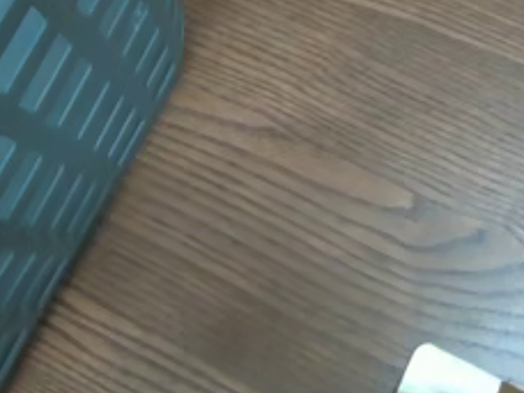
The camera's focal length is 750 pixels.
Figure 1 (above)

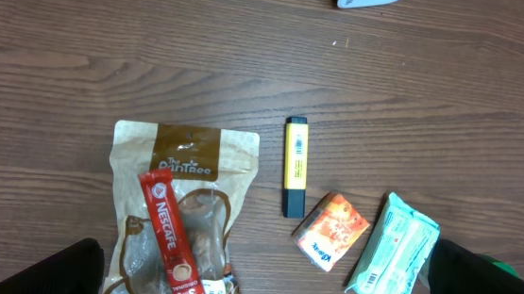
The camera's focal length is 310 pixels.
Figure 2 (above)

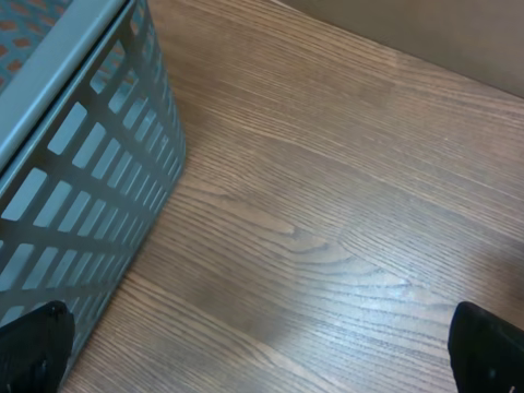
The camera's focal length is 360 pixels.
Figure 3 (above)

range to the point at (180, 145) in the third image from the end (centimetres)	40.8
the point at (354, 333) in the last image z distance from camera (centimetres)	35.9
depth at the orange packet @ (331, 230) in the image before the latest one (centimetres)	34.4
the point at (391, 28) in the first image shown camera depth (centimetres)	40.2
